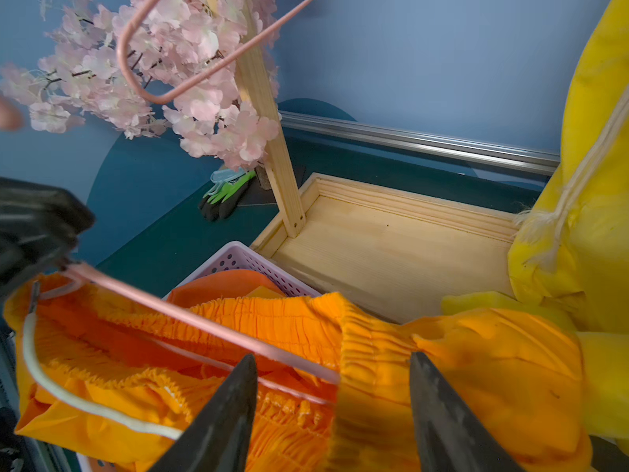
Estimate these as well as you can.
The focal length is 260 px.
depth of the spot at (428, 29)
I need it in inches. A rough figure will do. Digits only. 17
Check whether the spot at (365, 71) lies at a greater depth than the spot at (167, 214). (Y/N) N
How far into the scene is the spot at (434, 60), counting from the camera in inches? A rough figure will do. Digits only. 18
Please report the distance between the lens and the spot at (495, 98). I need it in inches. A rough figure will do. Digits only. 18
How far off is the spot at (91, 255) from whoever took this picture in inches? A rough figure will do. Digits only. 25
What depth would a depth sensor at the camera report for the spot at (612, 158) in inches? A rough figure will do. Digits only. 8
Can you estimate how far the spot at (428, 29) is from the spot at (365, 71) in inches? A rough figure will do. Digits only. 6
